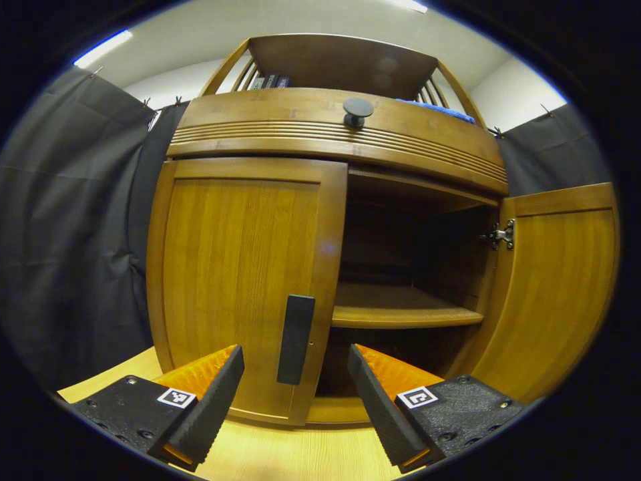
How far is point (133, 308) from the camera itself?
0.68m

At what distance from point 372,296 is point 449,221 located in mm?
273

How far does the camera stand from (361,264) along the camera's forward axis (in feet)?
2.02

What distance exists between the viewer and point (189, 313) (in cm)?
23.9

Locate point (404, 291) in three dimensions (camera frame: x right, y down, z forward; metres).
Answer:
(0.213, 0.142, 0.491)

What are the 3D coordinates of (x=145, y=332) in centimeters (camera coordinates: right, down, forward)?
(-85.6, 52.7, 70.5)

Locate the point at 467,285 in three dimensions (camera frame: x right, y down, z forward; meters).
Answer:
(0.293, 0.097, 0.343)

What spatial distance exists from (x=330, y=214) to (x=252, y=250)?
10.4 centimetres

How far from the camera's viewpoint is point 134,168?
0.70m

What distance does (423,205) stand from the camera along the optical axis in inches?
17.30

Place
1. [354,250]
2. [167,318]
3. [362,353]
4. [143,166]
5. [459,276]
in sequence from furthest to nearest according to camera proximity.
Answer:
1. [143,166]
2. [354,250]
3. [459,276]
4. [167,318]
5. [362,353]

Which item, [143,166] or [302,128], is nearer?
[302,128]

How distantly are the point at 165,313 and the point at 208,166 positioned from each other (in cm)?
25.1

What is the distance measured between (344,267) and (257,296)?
0.40 m

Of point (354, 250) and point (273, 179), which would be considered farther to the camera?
point (354, 250)

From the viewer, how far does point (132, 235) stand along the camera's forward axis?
0.71 metres

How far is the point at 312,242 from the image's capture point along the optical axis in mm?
245

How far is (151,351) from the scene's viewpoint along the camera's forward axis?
45.6 cm

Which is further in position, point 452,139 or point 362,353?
point 452,139

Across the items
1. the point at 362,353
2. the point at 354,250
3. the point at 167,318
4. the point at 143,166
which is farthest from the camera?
the point at 143,166

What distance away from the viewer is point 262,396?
24.5cm

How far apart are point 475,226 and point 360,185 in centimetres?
24.7

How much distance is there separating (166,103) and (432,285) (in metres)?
1.64
